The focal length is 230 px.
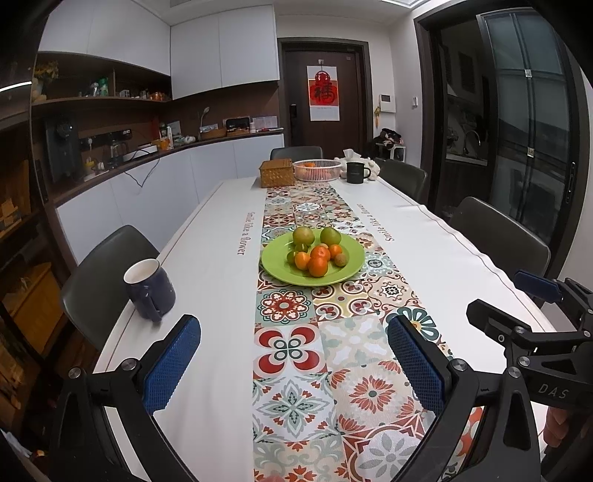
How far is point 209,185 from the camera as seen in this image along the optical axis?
2.039 meters

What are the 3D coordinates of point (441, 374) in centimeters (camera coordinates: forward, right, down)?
(6.1, 5.4, 4.4)

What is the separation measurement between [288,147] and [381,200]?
0.934 m

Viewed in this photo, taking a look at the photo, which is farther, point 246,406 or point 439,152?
point 439,152

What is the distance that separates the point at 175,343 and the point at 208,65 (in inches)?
90.41

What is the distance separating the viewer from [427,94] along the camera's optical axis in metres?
1.382

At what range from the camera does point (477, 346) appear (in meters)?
0.252

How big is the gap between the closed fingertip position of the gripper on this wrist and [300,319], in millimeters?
237

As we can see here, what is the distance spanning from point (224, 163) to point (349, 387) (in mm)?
2107

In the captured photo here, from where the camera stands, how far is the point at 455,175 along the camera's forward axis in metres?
1.779

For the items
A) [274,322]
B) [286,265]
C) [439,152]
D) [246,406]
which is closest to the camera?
[246,406]

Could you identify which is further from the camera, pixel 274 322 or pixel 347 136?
pixel 347 136

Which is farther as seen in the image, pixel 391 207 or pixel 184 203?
pixel 184 203

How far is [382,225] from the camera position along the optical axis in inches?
24.67

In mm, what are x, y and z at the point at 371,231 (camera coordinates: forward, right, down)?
(597, 212, -56)

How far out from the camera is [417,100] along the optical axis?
5.071ft

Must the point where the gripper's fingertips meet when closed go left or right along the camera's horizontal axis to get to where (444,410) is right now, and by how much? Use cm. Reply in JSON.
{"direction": "right", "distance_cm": 4.6}

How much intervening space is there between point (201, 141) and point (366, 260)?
6.510ft

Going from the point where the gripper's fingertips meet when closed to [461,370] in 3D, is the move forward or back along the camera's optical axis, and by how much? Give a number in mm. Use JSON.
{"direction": "back", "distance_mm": 71}

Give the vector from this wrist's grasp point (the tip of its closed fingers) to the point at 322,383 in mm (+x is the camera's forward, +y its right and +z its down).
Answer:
(125, 37, 133)

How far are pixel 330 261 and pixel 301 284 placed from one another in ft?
0.349

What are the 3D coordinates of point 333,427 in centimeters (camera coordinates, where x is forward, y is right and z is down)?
(20.1, 4.5, 20.0)

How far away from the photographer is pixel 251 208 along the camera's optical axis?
0.806m

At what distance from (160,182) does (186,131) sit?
1033 mm

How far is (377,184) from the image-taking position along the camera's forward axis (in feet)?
3.358

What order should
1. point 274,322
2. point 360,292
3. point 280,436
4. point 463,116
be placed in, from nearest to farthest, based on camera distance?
1. point 280,436
2. point 274,322
3. point 360,292
4. point 463,116

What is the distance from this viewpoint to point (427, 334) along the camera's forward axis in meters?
0.297
